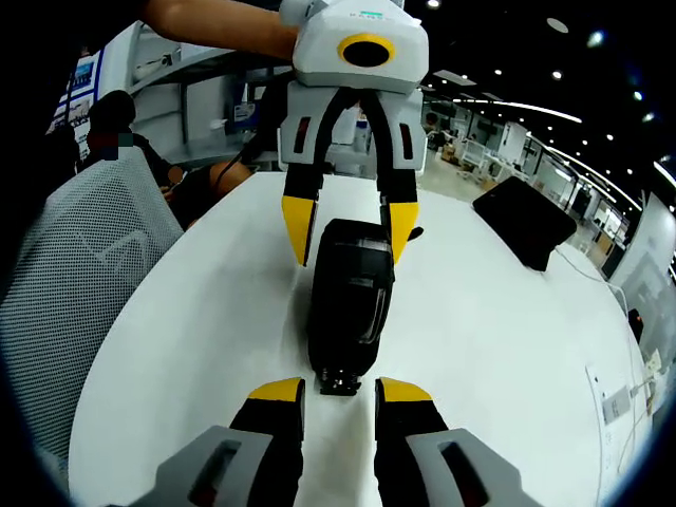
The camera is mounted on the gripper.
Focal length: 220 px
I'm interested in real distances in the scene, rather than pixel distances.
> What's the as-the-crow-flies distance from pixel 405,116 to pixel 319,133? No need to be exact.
6 centimetres
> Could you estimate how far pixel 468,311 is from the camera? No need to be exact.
21 centimetres
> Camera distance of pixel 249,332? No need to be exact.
17 centimetres
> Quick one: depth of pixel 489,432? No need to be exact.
11 centimetres
